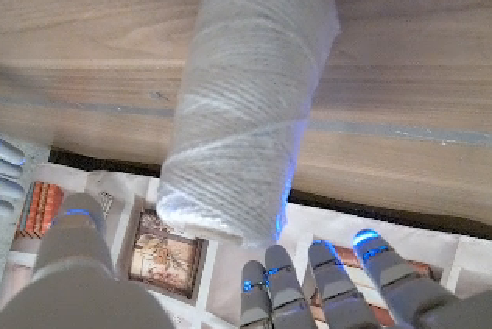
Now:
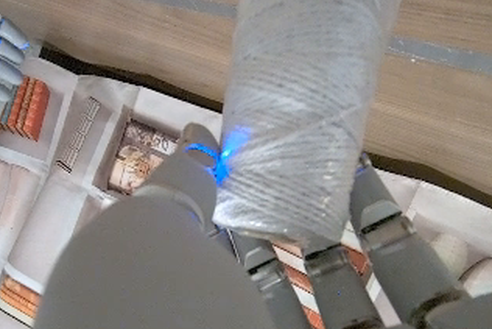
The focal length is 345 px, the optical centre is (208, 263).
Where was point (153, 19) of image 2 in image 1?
[159, 127]
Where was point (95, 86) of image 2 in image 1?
[106, 181]
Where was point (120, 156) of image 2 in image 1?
[138, 245]
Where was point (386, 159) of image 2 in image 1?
[414, 215]
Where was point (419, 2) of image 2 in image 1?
[450, 102]
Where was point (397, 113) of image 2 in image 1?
[426, 181]
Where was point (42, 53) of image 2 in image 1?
[52, 157]
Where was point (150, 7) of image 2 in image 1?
[155, 119]
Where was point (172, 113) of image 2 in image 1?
hidden
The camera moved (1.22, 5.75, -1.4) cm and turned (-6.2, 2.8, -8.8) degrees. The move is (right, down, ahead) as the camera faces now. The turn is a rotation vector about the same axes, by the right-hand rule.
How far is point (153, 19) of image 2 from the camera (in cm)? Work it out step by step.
Same point in image 1: (159, 127)
Lens distortion: small, but non-square pixels can throw off triangulation
Depth ≈ 38.3 cm
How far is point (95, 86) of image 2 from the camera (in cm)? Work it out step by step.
Same point in image 1: (106, 181)
Lens distortion: small, but non-square pixels can throw off triangulation
Depth ≈ 65.4 cm
